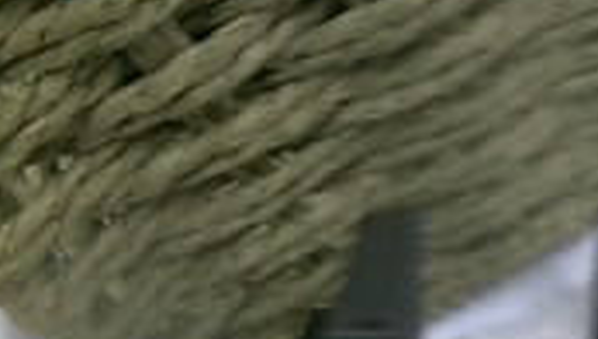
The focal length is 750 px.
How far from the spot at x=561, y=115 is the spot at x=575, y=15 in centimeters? It's about 1.6 centimeters.
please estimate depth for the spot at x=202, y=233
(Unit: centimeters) Depth: 9.8 centimeters.
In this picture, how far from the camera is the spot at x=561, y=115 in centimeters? I'd estimate 10.5 centimeters.
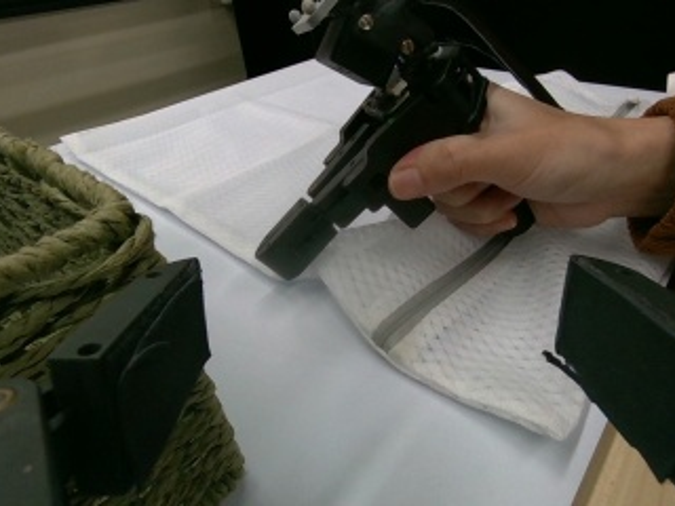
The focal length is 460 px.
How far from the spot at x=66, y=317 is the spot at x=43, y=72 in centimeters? It's about 154.3 centimeters.
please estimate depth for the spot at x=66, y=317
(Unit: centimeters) Depth: 9.4 centimeters.
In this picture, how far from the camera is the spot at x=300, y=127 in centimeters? I'd estimate 44.5 centimeters.
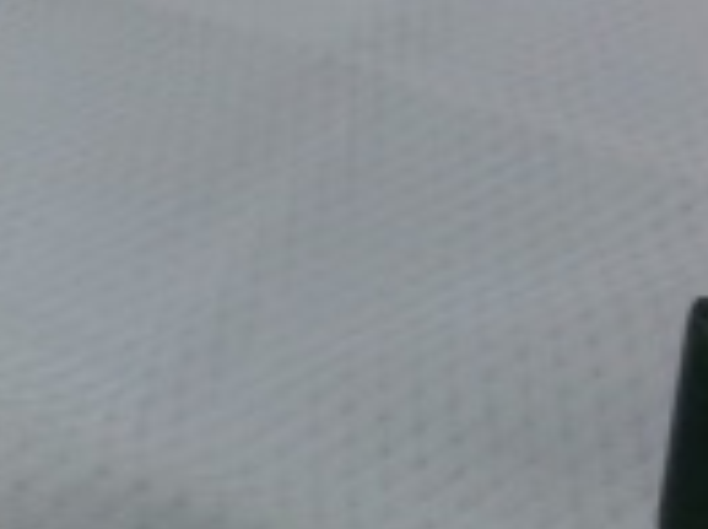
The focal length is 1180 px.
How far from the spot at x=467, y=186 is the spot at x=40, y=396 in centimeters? It's about 10.6 centimeters.
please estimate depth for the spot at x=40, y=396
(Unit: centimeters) Depth: 21.8 centimeters.
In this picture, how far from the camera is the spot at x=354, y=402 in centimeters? I'd estimate 22.3 centimeters.
